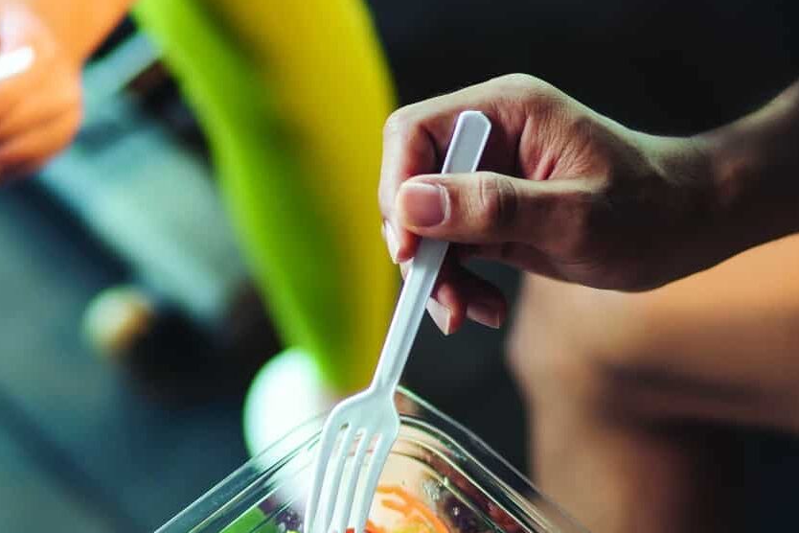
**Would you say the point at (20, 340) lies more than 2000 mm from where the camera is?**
No.

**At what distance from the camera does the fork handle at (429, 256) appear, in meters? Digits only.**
0.642

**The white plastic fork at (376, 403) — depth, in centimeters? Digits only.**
67.3

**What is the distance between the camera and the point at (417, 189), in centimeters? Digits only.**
62.7

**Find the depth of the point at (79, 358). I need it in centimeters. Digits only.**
131.0

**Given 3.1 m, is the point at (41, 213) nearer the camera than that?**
Yes.

